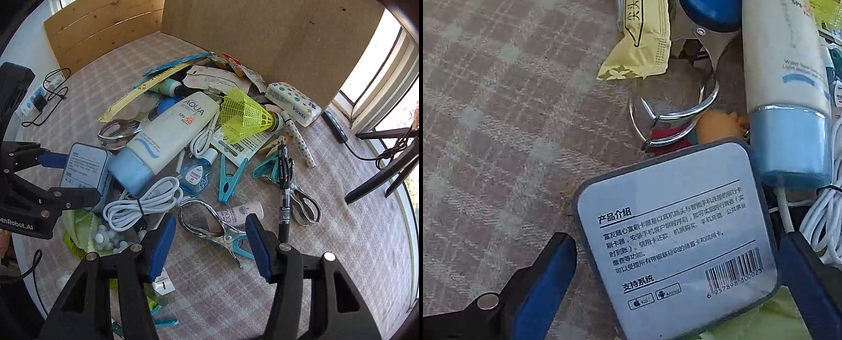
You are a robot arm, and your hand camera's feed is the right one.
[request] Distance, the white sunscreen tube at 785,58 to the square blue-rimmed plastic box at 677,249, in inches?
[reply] 3.6 inches
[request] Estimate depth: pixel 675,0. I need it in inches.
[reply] 5.8 inches
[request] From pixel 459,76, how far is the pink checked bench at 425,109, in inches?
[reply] 1.1 inches
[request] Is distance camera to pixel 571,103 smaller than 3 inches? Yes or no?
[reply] no
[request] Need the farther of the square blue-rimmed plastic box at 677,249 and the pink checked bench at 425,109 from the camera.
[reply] the pink checked bench
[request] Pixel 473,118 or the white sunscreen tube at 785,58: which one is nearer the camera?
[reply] the white sunscreen tube at 785,58
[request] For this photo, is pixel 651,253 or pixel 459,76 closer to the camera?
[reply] pixel 651,253
